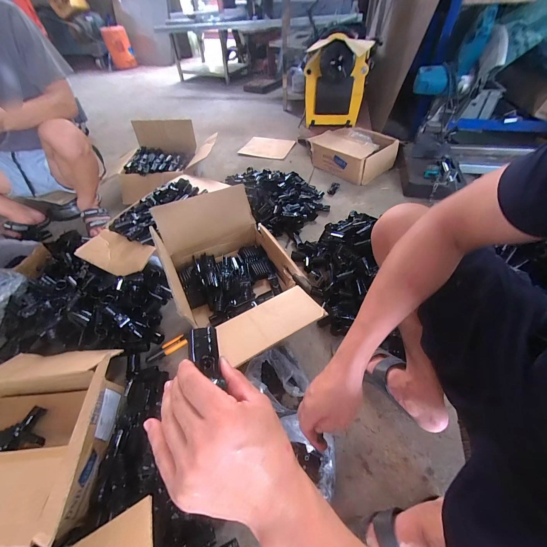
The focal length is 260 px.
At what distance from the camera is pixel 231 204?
0.861m

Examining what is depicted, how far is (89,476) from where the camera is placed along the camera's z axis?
54.1 cm

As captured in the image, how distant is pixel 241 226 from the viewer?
89.7cm

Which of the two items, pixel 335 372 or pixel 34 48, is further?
pixel 34 48

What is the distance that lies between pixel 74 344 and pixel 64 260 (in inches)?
14.21

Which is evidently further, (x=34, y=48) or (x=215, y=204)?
(x=34, y=48)

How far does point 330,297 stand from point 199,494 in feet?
2.072

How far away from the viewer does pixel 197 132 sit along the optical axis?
2043 millimetres

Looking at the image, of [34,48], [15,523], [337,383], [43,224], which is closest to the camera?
[337,383]

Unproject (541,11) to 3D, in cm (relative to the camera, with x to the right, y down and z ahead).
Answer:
(130.6, -127.6, 127.9)

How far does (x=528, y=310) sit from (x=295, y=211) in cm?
82.9

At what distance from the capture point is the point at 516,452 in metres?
0.350

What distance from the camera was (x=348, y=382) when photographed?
363mm

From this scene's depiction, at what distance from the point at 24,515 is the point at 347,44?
206.9cm

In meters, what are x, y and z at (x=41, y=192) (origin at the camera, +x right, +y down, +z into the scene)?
(-1.125, -0.392, 1.272)

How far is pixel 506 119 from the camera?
4.854 ft

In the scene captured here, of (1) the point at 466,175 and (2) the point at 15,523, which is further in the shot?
(1) the point at 466,175

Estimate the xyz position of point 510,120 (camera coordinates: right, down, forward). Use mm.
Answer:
(1344, -868, 1491)

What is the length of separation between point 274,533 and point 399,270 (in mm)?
319

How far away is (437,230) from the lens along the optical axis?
1.148 feet

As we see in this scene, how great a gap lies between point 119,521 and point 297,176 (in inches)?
50.42

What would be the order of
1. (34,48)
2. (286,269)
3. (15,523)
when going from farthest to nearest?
(34,48), (286,269), (15,523)

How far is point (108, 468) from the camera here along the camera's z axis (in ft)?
1.799
